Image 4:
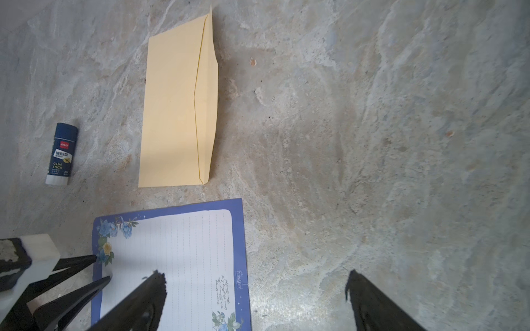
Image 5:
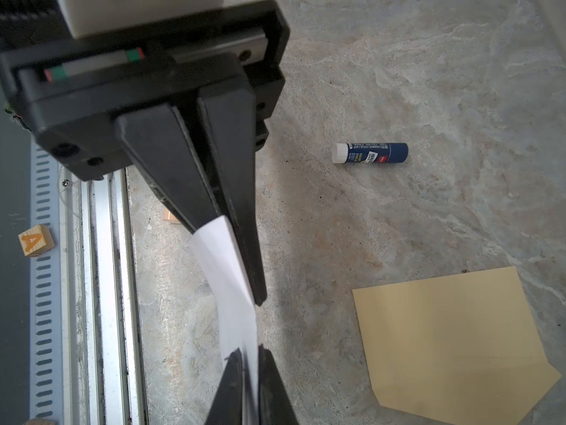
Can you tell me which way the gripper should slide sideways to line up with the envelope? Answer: right
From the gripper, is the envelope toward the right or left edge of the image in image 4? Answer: left
